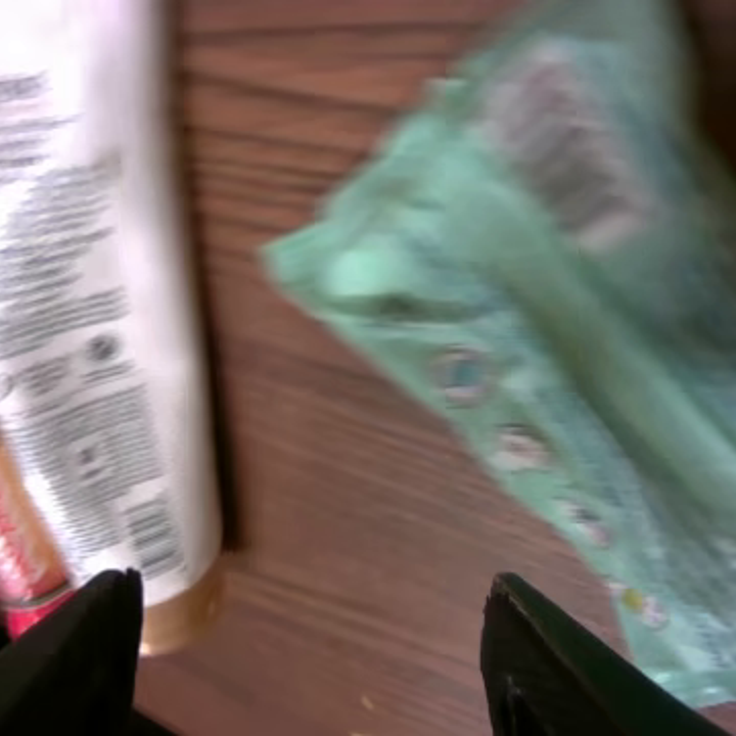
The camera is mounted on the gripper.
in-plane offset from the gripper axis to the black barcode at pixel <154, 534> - left by 0.045 meters, then down by 0.053 meters
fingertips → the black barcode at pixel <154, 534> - 0.108 meters
